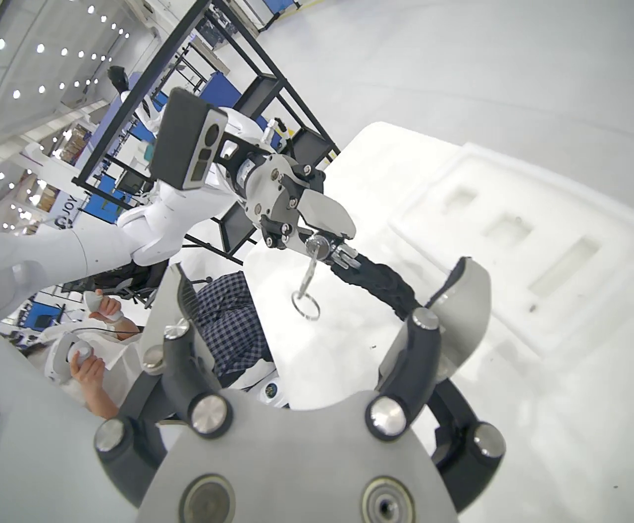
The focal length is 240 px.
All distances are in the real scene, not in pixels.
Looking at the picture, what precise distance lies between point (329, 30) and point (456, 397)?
14.223 feet

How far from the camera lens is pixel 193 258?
248.7 cm

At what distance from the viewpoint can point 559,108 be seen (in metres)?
0.935

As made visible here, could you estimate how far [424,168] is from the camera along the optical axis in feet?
1.629

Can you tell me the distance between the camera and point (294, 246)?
214 mm

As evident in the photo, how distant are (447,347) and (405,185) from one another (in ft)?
1.598

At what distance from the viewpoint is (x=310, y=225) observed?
0.600 feet

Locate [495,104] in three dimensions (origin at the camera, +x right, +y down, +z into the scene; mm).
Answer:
(955, -725, 1148)

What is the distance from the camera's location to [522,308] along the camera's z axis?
0.283 m

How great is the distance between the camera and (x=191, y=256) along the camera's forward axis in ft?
8.320

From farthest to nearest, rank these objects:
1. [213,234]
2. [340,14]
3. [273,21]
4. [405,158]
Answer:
[273,21]
[340,14]
[213,234]
[405,158]

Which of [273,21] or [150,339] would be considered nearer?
[150,339]

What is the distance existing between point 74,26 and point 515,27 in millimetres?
6808

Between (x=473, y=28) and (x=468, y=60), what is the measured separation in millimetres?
355

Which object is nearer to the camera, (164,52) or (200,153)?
(200,153)

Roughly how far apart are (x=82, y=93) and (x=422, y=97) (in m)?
6.587

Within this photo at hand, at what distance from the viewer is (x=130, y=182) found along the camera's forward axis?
3187mm

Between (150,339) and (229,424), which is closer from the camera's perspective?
(229,424)

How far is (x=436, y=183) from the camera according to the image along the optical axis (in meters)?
0.438

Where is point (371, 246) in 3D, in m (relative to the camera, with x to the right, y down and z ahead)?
(0.128, 0.000, 0.501)

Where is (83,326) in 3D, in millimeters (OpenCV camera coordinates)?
(-823, 296, 809)

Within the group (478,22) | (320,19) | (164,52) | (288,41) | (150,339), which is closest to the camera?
(150,339)

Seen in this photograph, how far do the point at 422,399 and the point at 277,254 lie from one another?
640 mm
